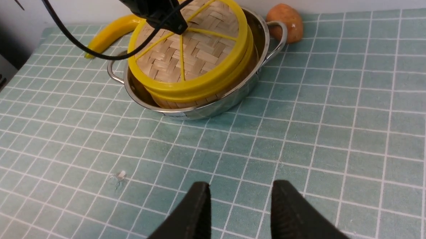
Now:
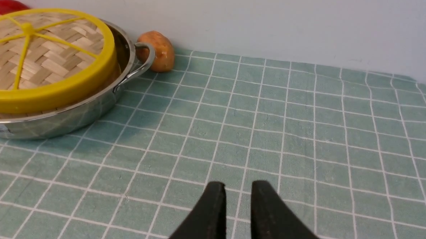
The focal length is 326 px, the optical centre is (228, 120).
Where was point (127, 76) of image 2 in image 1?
[266, 58]
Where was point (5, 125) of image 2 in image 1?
[183, 112]
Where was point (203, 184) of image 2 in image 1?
[347, 149]
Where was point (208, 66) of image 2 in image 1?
[338, 28]
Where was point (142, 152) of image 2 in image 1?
[287, 122]
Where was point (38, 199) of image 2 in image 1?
[215, 166]
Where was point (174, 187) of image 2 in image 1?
[320, 153]
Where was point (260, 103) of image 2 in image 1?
[398, 61]
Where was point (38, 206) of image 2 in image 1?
[216, 172]
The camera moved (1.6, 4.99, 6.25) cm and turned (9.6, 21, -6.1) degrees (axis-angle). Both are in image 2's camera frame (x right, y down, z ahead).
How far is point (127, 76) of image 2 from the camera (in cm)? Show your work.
In image 1: (266, 58)
Lens distortion: small
With the camera's turn undone = (266, 58) rotated by (-9.6, -21, 6.1) degrees = (148, 111)
Disparity in y = 111 - 76 = 35 px
Pixels from centre = 111 - 120 = -9 px
Depth = (focal length * move down - pixels from centre * move ahead) / disparity = (326 * 4.99 - (-9) * 6.25) / 35 = (1626.74 - (-56.25)) / 35 = 1682.99 / 35 = 48.1 cm
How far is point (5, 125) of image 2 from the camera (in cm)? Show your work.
In image 1: (183, 112)
Lens distortion: small
With the camera's turn undone = (183, 112) rotated by (-9.6, -21, 6.1) degrees = (45, 158)
Disparity in x = 45 - 5 = 40 px
Pixels from centre = 45 - 228 = -183 px
Depth = (focal length * move right - pixels from centre * move ahead) / disparity = (326 * 1.6 - (-183) * 6.25) / 40 = (521.6 - (-1143.75)) / 40 = 1665.35 / 40 = 41.6 cm
